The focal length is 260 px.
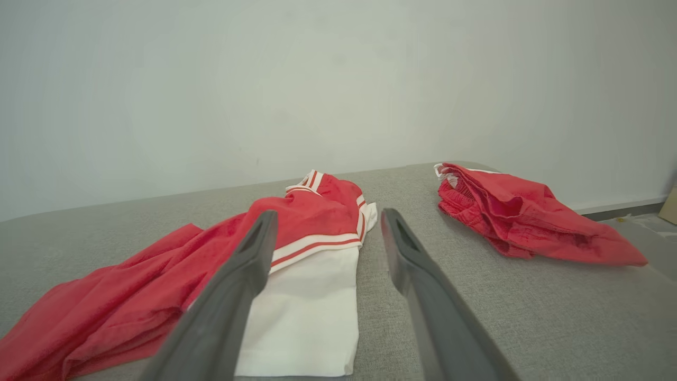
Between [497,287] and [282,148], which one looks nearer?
[497,287]

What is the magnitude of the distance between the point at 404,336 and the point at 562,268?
0.578 ft

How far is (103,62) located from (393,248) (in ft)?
2.420

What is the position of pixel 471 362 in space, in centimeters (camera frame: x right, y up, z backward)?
(2.9, -3.4, -5.5)

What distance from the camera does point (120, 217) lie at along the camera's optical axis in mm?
397

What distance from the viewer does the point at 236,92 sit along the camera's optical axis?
22.19 inches

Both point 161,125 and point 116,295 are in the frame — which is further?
point 161,125

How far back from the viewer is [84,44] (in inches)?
19.47

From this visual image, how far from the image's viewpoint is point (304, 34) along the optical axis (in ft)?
1.726

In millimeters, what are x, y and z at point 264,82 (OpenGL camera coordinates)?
(-161, 279, -559)

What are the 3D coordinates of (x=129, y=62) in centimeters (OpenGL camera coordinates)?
(-43.8, 30.9, -51.8)

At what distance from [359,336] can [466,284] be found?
111 millimetres

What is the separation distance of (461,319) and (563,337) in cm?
20.4

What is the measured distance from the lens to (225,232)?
25.6 centimetres

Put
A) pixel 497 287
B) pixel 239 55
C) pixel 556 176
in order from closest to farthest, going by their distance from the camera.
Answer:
pixel 497 287 < pixel 239 55 < pixel 556 176

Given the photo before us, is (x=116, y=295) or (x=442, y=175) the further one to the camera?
(x=442, y=175)

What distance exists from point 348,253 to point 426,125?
0.510 metres

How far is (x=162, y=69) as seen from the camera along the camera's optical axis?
530 millimetres

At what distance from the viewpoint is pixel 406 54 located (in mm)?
557

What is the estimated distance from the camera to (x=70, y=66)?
509 millimetres

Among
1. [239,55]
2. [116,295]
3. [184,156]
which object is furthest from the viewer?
[184,156]

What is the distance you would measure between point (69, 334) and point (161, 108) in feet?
1.773

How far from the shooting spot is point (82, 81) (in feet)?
1.721
